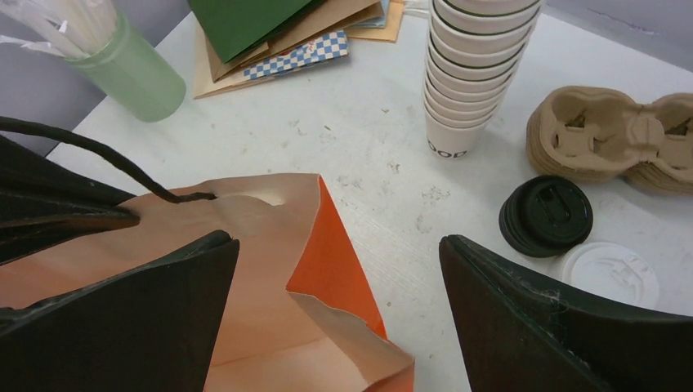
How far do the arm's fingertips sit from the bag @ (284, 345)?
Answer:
About 31.3 cm straight-line.
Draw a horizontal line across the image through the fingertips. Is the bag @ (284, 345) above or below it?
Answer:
The bag @ (284, 345) appears below the fingertips in the image.
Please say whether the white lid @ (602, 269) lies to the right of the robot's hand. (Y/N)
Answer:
Y
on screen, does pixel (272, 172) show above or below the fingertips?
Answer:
Pixel (272, 172) appears above the fingertips in the frame.
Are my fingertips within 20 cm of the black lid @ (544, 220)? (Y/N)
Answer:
N
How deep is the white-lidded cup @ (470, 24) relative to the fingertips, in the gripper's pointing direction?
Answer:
About 18.4 cm.
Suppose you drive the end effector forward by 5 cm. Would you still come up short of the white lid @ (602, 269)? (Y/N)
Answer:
Y
